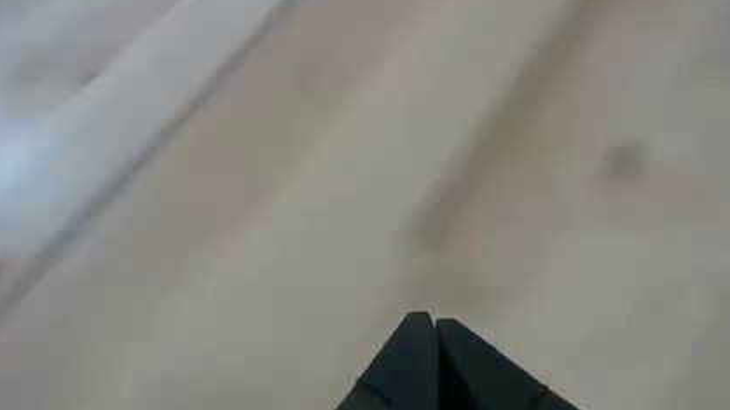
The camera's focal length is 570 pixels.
is the point at <523, 396> closer than 6 inches to the camera
A) No
B) Yes

B)

Report the depth value at the point at <610, 128>.
A) 8 inches
B) 13 inches

A)

Which one is more distant from the lens: the point at <449, 353> or the point at <114, 360>?
A) the point at <114, 360>
B) the point at <449, 353>

A)

Is it the point at <299, 396> or the point at <439, 217> that's farther from the camera?
A) the point at <299, 396>
B) the point at <439, 217>

B)

i need the depth for the point at <367, 287>
A) 7 inches
B) 15 inches
C) 3 inches

A)

